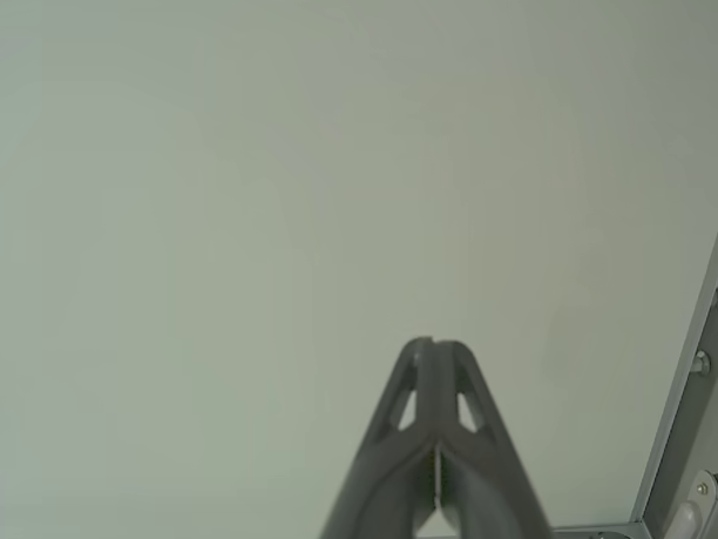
- How far is the surface at (142, 282) from me, looking through this camera, in centimetres?
- 68.7 centimetres
- Say whether the surface at (188, 429) is located less than 200 centimetres from the camera that shot this. Answer yes or no.
- yes
- If I'm looking through this camera, how far away is the surface at (126, 224), in centimetres?
- 65.7 centimetres
- Please tell me the depth of the surface at (648, 197) as seen from the camera. Report lengths in centimetres.
- 63.7 centimetres
- What's farther from the viewpoint: the surface at (300, 243) or the surface at (123, 0)?
- the surface at (300, 243)
- Estimate how far from the lens the surface at (190, 237) is. Report lengths in centimetres.
- 66.5 centimetres
- I need the actual distance from the surface at (188, 429) to the surface at (648, 197), not the on-screen one. Report lengths in centimetres.
- 64.9 centimetres
